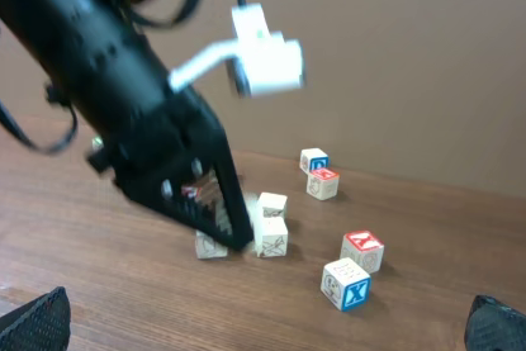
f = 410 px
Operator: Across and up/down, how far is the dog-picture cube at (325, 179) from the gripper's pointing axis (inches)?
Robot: Right by 2.7 in; down by 6.5 in
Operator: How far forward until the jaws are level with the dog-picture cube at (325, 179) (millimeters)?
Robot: ~399 mm
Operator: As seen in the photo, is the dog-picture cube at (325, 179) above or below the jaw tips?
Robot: Above
